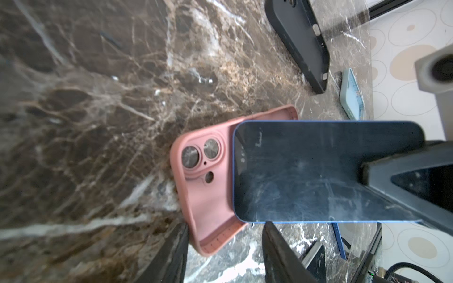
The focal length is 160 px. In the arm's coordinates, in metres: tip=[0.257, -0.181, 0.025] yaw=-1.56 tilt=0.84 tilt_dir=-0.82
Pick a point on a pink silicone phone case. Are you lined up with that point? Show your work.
Pink silicone phone case: pixel (206, 196)
Where the gripper would land, going straight down: (207, 223)
Error right in the image ≈ -0.002 m
Error up in the image ≈ 0.017 m
Image right, in the arm's axes = (cos(yaw), sin(yaw)) = (cos(-1.56), sin(-1.56)) = (0.011, -1.000)
Image up, in the arm's axes = (-sin(yaw), cos(yaw)) = (1.000, 0.011)
Move = error right * image right + error up * image up = -0.002 * (0.011, -1.000) + 0.017 * (1.000, 0.011) = (0.017, 0.002) m
Goal = tip + move = (0.257, -0.181) + (0.017, 0.002) = (0.274, -0.179) m
Distance to move = sqrt(0.017^2 + 0.002^2) = 0.017 m
Lined up (within 0.02 m)? 0.017 < 0.02, so yes
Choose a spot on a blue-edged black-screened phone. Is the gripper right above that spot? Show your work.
Blue-edged black-screened phone: pixel (306, 172)
Where the gripper would land, going straight down: (207, 223)
Error right in the image ≈ 0.061 m
Error up in the image ≈ 0.030 m
Image right, in the arm's axes = (cos(yaw), sin(yaw)) = (cos(-1.56), sin(-1.56)) = (0.011, -1.000)
Image up, in the arm's axes = (-sin(yaw), cos(yaw)) = (1.000, 0.011)
Move = error right * image right + error up * image up = 0.061 * (0.011, -1.000) + 0.030 * (1.000, 0.011) = (0.031, -0.061) m
Goal = tip + move = (0.257, -0.181) + (0.031, -0.061) = (0.288, -0.242) m
Distance to move = sqrt(0.031^2 + (-0.061)^2) = 0.068 m
Lined up (within 0.02 m)? 0.068 >= 0.02, so no
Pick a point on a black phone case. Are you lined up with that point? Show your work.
Black phone case: pixel (301, 41)
Where the gripper would land, going straight down: (207, 223)
Error right in the image ≈ 0.143 m
Error up in the image ≈ 0.176 m
Image right, in the arm's axes = (cos(yaw), sin(yaw)) = (cos(-1.56), sin(-1.56)) = (0.011, -1.000)
Image up, in the arm's axes = (-sin(yaw), cos(yaw)) = (1.000, 0.011)
Move = error right * image right + error up * image up = 0.143 * (0.011, -1.000) + 0.176 * (1.000, 0.011) = (0.178, -0.141) m
Goal = tip + move = (0.257, -0.181) + (0.178, -0.141) = (0.435, -0.322) m
Distance to move = sqrt(0.178^2 + (-0.141)^2) = 0.227 m
Lined up (within 0.02 m)? 0.227 >= 0.02, so no
